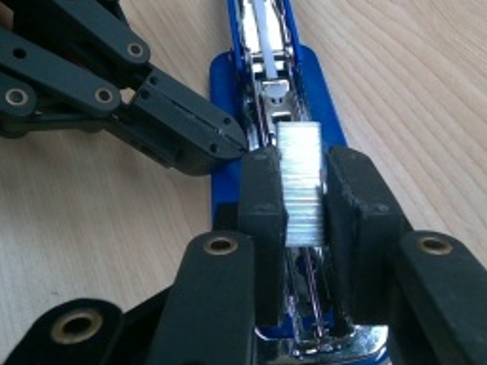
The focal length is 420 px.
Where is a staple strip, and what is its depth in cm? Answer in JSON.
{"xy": [303, 183], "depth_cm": 9.5}
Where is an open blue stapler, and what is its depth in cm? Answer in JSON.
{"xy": [271, 105], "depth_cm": 14.5}
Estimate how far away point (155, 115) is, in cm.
12.4
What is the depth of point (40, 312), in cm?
14.2
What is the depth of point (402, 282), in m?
0.066
